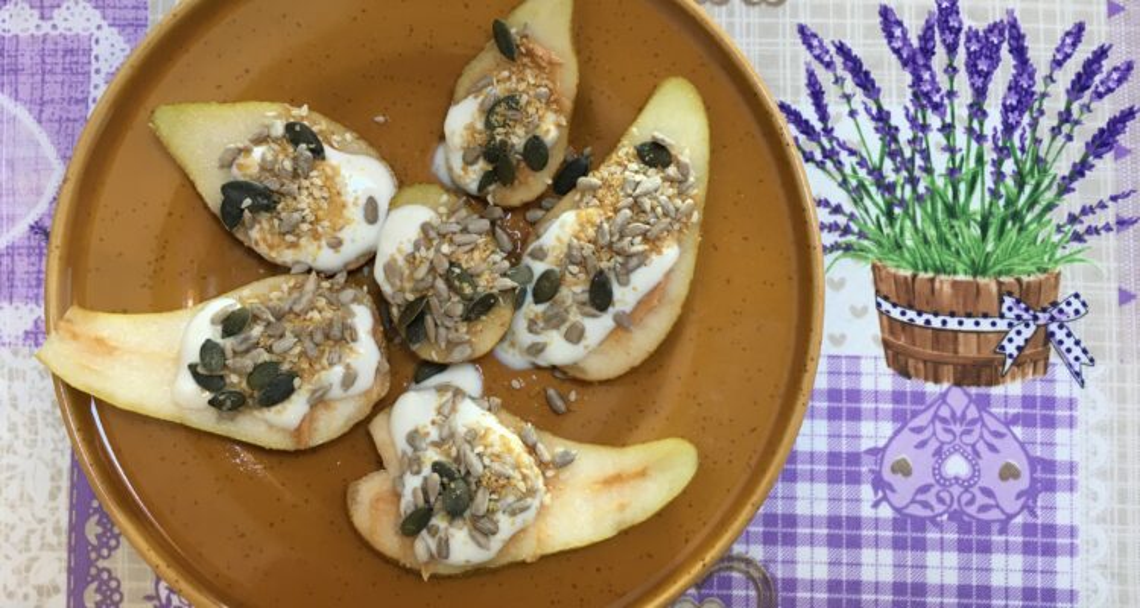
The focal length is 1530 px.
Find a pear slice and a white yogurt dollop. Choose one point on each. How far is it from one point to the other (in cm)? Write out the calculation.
Pear slice: pixel (155, 364), depth ~ 51.2 cm
White yogurt dollop: pixel (300, 397), depth ~ 51.1 cm
Difference across the image ~ 5.0 cm
Depth difference = 51.2 - 51.1 = 0.1 cm
Straight-line distance = sqrt(difference across the image**2 + depth difference**2) = sqrt(5.0**2 + 0.1**2) = 5.0 cm
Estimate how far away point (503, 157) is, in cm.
51.8
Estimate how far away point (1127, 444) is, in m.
0.552
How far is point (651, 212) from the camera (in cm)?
51.7
